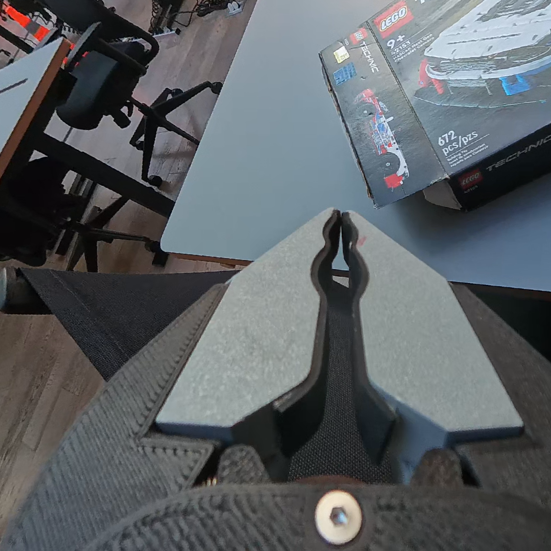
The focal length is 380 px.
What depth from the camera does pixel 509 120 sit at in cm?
28.7

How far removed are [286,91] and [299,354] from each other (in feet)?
2.011

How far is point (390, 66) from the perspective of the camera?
38.7 centimetres

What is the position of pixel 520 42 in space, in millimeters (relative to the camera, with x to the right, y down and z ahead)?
(223, -213, 302)

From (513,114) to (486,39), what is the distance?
10.0 centimetres

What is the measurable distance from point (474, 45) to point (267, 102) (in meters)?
0.361

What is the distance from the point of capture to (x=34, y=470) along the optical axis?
212.1 cm

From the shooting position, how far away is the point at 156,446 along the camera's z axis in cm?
6.8

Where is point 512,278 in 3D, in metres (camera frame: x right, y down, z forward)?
(0.214, 0.002, 0.314)

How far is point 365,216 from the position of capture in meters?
0.435

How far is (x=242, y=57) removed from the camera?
0.723 meters

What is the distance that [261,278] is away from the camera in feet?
0.329

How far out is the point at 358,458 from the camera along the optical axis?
0.918 ft

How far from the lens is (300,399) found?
0.072m

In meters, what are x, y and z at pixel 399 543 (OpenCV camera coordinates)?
(0.016, 0.033, 0.048)
